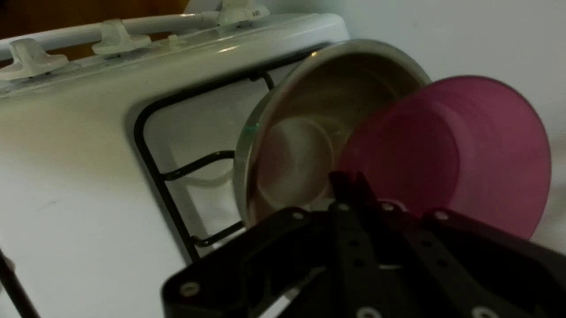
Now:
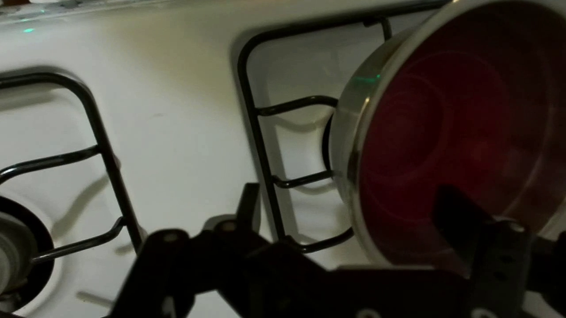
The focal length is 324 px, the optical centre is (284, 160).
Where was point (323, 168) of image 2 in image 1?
[239, 218]
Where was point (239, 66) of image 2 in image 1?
[136, 137]
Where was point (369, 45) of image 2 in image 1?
[258, 96]
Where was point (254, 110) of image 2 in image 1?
[160, 176]
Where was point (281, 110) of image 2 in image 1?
[186, 172]
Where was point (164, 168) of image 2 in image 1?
[68, 257]
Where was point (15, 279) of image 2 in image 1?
out of view
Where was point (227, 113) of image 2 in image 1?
[131, 185]
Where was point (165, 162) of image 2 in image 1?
[69, 251]
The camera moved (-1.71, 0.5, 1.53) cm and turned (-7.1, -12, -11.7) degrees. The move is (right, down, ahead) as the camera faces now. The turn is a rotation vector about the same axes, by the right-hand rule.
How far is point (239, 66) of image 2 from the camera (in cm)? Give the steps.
Match in image 1: (136, 137)
Lens distortion: small
Corrected for the turn = (136, 137) rotated by (7.1, 12, 11.7) degrees = (220, 77)
Disparity in x = 220 − 239 = -19 px
Pixels from centre = 220 − 284 = -64 px
Depth = (focal length × move right − pixels from centre × move ahead) / disparity = (324 × (-1.71) − (-64) × 1.53) / (-19) = (-554.04 − (-97.92)) / (-19) = -456.12 / (-19) = 24.0 cm
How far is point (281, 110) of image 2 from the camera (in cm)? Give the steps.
Match in image 1: (186, 172)
Lens distortion: small
Corrected for the turn = (186, 172) rotated by (7.1, 12, 11.7) degrees = (260, 120)
Disparity in x = 260 − 281 = -21 px
Pixels from centre = 260 − 284 = -24 px
Depth = (focal length × move right − pixels from centre × move ahead) / disparity = (324 × (-1.71) − (-24) × 1.53) / (-21) = (-554.04 − (-36.72)) / (-21) = -517.32 / (-21) = 24.6 cm
